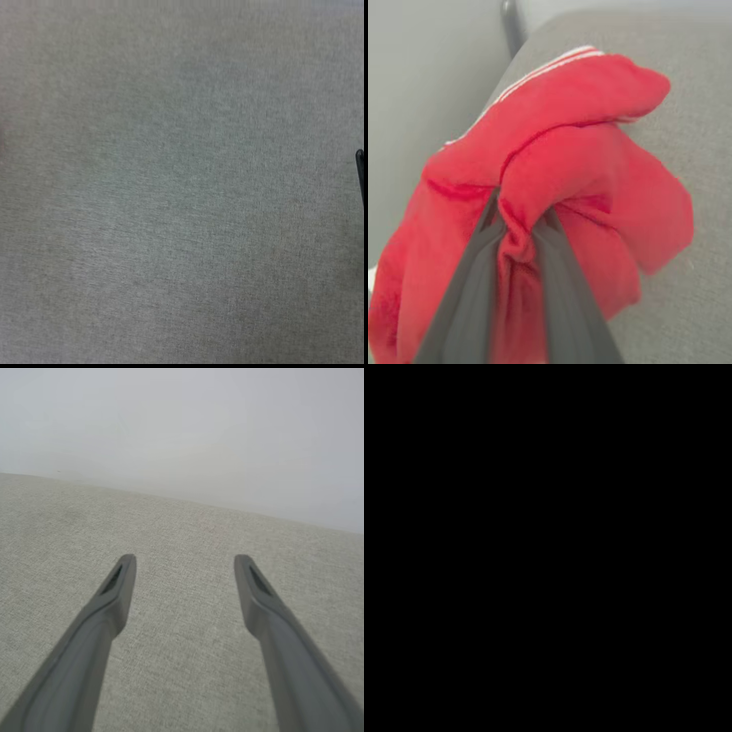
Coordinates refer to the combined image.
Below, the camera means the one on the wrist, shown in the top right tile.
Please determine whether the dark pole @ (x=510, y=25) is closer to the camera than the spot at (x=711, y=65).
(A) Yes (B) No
(B)
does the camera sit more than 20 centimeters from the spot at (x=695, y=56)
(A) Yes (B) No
(A)
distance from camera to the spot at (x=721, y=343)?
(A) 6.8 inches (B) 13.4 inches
(A)
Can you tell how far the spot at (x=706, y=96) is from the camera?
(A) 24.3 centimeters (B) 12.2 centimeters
(A)
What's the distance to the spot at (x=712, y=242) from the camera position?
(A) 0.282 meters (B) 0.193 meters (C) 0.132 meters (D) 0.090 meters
(B)
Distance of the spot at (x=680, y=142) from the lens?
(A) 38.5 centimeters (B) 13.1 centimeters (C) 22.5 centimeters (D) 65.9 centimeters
(C)
